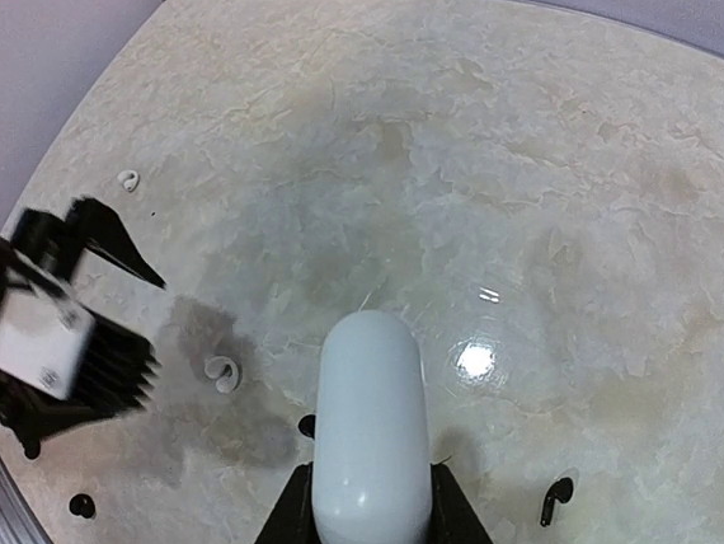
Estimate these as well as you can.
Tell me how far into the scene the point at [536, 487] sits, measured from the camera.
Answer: 22.1 centimeters
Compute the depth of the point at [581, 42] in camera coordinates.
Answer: 32.1 centimeters
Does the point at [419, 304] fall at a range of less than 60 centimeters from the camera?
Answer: yes
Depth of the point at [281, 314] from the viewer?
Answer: 31.2 centimeters
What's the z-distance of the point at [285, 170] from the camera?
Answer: 36.2 centimeters
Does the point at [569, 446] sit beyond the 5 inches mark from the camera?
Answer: yes
